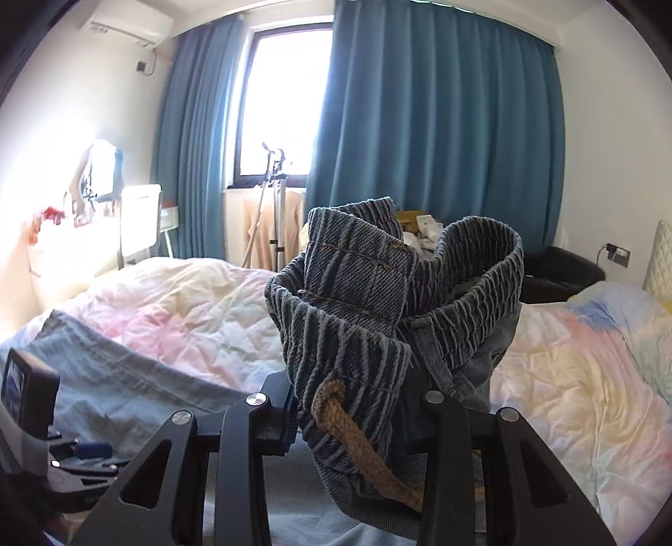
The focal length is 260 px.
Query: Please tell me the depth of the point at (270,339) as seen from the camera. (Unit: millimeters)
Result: 435 millimeters
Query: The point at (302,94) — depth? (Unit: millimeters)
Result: 1439 millimeters
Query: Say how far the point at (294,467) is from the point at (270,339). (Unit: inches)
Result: 10.4 inches
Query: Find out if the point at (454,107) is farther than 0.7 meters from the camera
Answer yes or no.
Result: yes
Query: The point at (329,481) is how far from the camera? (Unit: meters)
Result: 0.078 meters
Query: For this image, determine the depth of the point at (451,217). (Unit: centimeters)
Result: 145.6 centimeters
